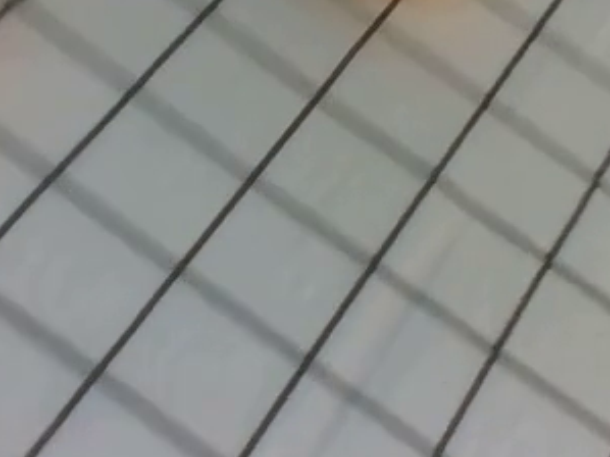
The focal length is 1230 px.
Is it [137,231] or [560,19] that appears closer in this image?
[137,231]

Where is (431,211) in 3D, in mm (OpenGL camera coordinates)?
(43, 6, -419)

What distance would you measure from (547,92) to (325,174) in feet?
0.317

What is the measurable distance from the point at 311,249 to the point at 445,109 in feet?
0.256

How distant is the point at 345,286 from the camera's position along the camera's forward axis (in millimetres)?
400

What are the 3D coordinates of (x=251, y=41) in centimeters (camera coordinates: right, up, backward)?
(-1.8, 6.5, -42.5)

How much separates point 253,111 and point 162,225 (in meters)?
0.054

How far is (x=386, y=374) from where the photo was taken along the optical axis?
390mm

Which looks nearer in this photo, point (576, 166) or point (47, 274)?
point (47, 274)

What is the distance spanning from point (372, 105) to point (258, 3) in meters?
0.054

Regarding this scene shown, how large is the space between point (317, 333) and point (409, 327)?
0.031 meters

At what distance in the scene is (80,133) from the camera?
396mm

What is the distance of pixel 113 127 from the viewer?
39.9cm

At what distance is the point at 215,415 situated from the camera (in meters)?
0.371

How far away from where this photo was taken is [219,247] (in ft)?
1.291

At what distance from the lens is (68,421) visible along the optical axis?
35.8 centimetres

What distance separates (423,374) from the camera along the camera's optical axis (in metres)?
0.393

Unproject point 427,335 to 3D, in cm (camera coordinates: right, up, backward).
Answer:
(4.0, -3.5, -40.0)

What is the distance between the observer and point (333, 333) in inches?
15.42

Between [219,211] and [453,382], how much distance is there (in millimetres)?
93

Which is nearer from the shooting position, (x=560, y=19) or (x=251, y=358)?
(x=251, y=358)
